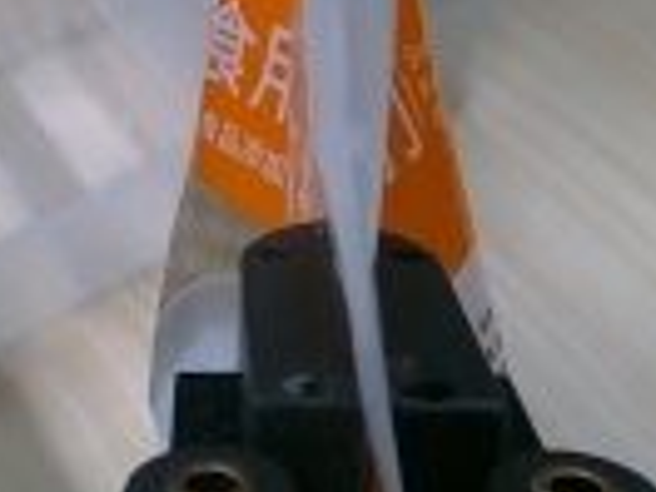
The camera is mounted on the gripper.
Estimate the distance between the camera and the point at x=116, y=12. In mm, please. Tell me briefly.
Looks like 406 millimeters.
Could you estimate how far the point at x=400, y=360 is from the camera (mm)? Answer in a sentence.
Its depth is about 82 millimeters.
I need to know which is nearer the camera, the point at x=305, y=345 or the point at x=623, y=62. Tell me briefly.
the point at x=305, y=345
From this vantage point, how far off is the point at x=613, y=345 (mm)? Answer in a sentence.
The point at x=613, y=345 sits about 312 millimeters away.
depth of the point at x=131, y=400
In mm, please. Answer in a sentence.
The depth is 308 millimeters.
